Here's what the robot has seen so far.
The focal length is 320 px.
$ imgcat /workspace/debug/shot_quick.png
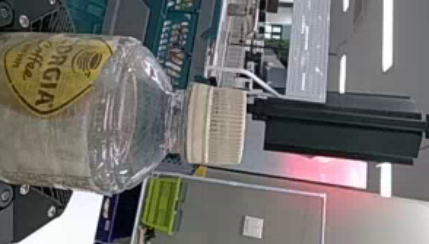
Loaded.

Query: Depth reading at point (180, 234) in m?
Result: approximately 2.27 meters
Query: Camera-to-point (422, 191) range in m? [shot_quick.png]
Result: approximately 3.19 meters
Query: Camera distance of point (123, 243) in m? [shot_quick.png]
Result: approximately 2.23 meters
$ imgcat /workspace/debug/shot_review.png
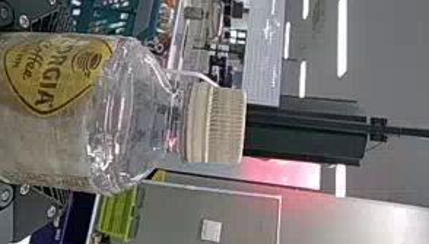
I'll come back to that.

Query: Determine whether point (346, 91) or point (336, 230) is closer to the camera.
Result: point (336, 230)
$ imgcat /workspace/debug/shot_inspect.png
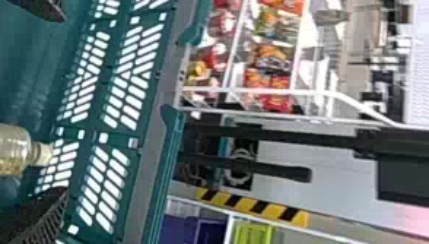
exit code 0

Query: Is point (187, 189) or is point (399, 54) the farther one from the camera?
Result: point (399, 54)
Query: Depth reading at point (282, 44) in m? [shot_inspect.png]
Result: approximately 1.50 meters
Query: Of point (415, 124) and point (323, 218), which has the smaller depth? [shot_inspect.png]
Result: point (415, 124)
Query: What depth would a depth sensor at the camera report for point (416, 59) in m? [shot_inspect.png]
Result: approximately 1.23 meters
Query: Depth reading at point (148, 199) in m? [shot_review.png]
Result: approximately 2.26 meters
